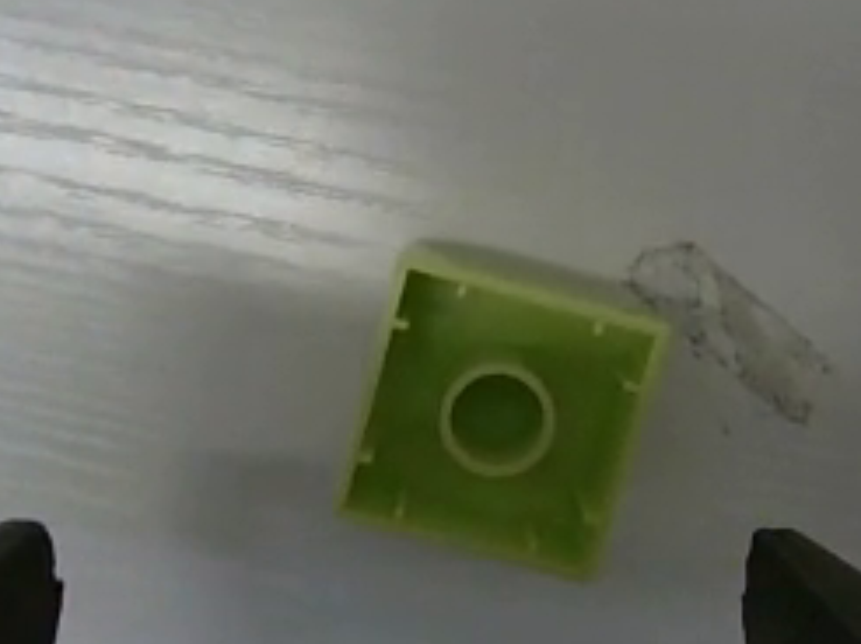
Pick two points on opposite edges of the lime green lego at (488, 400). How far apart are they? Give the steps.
Real span ≈ 3.1 cm
Edges: (375, 370), (631, 440)
Span in pixels = sqrt((631 - 375)^2 + (440 - 370)^2) = 265 px
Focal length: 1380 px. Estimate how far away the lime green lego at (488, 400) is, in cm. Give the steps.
Depth = focal length * real span / span in pixels = 1380 * 3.1 / 265 = 16.1 cm
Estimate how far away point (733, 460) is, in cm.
17.8
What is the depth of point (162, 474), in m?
0.179
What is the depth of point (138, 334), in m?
0.176
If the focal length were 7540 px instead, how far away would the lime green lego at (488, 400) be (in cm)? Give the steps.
Depth = focal length * real span / span in pixels = 7540 * 3.1 / 265 = 88.2 cm
